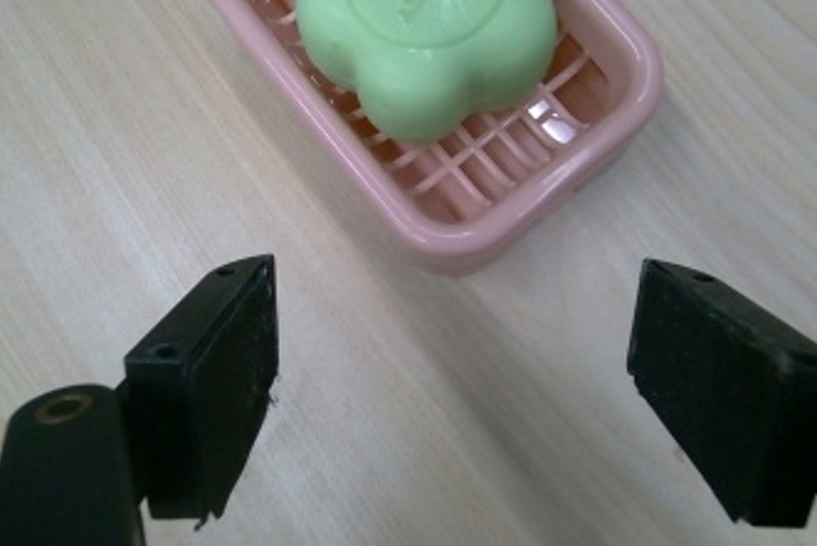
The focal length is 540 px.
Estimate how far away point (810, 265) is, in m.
0.159
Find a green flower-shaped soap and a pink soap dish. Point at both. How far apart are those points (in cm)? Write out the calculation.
Green flower-shaped soap: pixel (425, 25), depth ≈ 12.4 cm
Pink soap dish: pixel (462, 191), depth ≈ 16.1 cm
Gap in the image plane ≈ 3.7 cm
Depth gap = 16.1 - 12.4 = 3.7 cm
Total distance = √(gap in the image plane² + depth gap²) = √(3.7² + 3.7²) = 5.2 cm
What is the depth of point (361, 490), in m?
0.161
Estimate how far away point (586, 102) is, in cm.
15.5
